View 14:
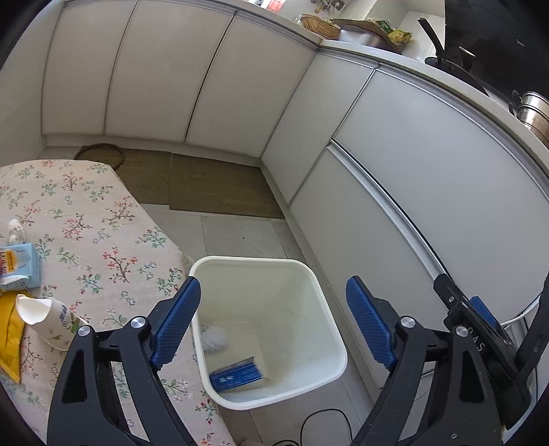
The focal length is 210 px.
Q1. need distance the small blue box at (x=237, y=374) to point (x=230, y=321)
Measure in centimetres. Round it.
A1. ~14 cm

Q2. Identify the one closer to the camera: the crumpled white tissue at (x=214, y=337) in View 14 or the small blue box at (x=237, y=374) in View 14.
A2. The small blue box

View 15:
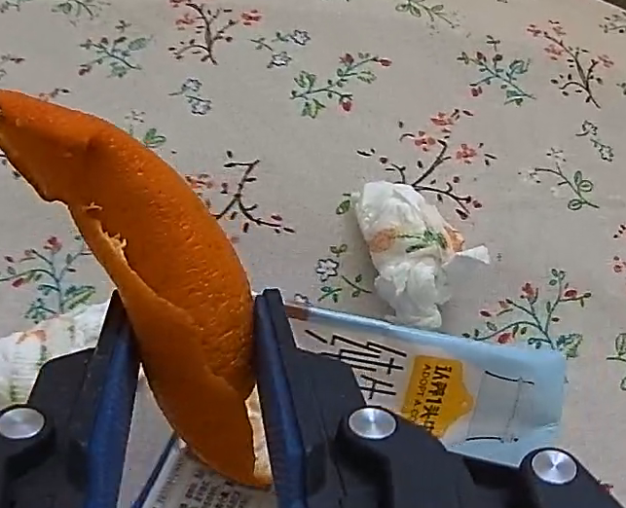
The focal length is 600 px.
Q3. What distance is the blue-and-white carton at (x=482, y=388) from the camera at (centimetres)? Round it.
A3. ~18 cm

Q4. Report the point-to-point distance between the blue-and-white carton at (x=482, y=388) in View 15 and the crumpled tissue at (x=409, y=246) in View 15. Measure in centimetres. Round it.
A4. ~6 cm

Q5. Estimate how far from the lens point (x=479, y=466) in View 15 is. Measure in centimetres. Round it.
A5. ~8 cm

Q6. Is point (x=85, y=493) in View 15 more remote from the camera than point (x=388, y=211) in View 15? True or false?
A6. False

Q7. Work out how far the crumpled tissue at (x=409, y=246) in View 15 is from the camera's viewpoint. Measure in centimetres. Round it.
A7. ~22 cm

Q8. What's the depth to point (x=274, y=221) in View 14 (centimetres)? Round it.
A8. ~88 cm

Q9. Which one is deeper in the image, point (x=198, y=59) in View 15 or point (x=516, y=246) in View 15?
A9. Point (x=198, y=59) in View 15

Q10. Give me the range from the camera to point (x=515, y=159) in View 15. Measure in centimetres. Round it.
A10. ~26 cm

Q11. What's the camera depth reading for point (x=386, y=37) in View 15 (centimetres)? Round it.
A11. ~29 cm

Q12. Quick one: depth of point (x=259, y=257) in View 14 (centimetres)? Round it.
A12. ~71 cm

